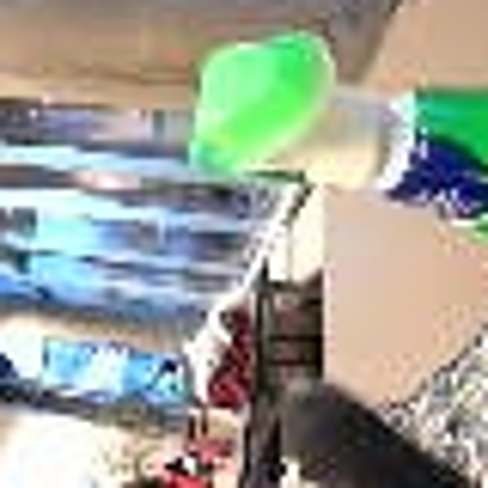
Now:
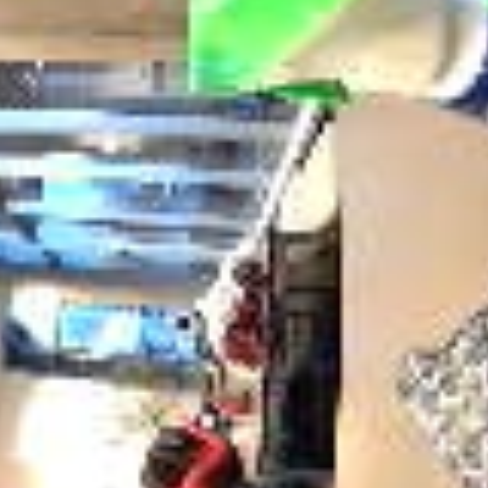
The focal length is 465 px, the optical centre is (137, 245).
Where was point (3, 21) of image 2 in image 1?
[12, 59]
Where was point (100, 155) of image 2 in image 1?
[96, 193]
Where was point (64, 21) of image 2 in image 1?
[71, 64]
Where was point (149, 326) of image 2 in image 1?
[135, 367]
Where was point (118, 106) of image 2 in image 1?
[118, 148]
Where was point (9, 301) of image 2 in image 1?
out of view
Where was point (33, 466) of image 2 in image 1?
out of view
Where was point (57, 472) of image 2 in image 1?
out of view
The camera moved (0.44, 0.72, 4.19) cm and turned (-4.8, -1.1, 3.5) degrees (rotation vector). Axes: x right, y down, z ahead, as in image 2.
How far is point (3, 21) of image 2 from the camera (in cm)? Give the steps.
Match in image 1: (12, 59)
Lens distortion: too large to triangulate
Depth ~ 157.1 cm
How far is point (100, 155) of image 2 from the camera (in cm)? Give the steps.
Match in image 1: (96, 193)
Lens distortion: small
With the camera's turn undone = (96, 193) rotated by (4.8, 1.1, -3.5) degrees = (100, 156)
Parallax in y = 156 - 155 = 1 px, too small to triangulate
Depth ~ 392.8 cm
